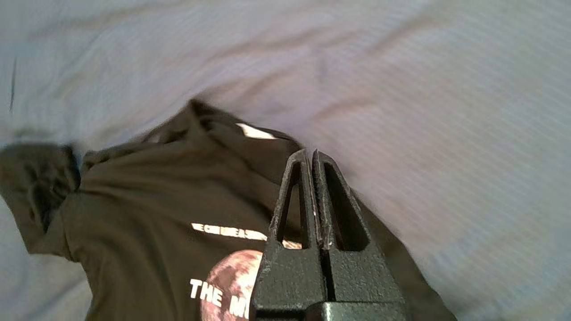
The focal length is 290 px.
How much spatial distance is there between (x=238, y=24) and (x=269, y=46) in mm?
44

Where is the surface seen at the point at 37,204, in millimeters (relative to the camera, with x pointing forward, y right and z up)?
(350, -311, -52)

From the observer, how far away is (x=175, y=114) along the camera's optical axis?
0.32 meters

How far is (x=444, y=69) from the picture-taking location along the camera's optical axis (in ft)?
0.88

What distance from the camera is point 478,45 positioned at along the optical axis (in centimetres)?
26.2

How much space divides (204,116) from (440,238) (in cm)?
26.7

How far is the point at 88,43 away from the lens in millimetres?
350

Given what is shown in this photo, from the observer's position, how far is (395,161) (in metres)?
0.28

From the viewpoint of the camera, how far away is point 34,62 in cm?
37.2

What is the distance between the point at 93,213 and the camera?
1.086 feet

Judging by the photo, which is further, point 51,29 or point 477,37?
point 51,29

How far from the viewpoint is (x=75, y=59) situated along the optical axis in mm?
355

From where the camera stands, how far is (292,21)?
300mm

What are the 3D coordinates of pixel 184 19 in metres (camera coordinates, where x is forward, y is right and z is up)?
(0.323, -0.117, 0.163)

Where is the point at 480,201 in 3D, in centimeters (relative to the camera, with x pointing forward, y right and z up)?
(26.0, 17.7, -3.5)

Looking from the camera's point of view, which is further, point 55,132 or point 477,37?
point 55,132

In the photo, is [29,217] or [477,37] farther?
[29,217]

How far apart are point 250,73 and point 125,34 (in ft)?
0.54

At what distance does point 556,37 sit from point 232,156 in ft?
1.04

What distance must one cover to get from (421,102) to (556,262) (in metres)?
0.18

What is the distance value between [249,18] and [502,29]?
24.5 centimetres
